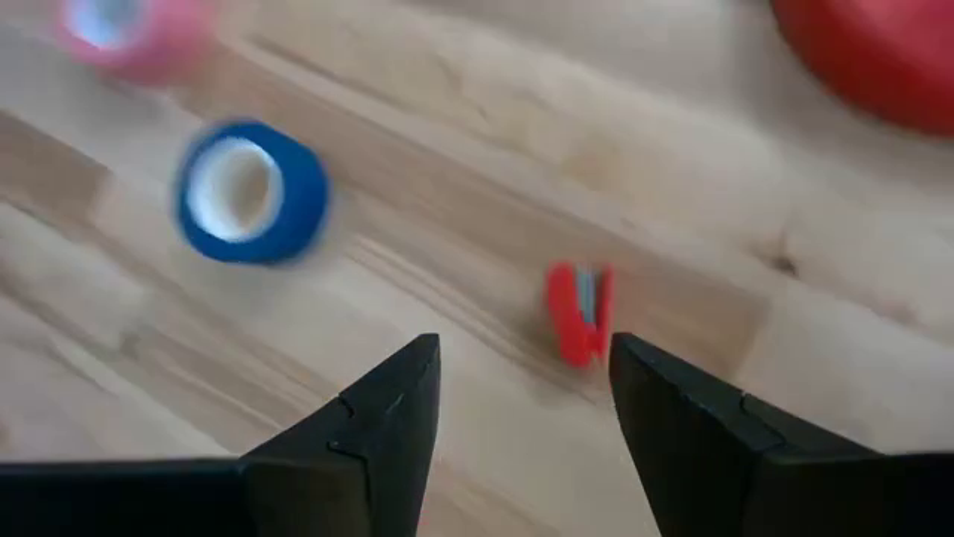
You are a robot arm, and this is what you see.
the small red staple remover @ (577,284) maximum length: 4.1 cm
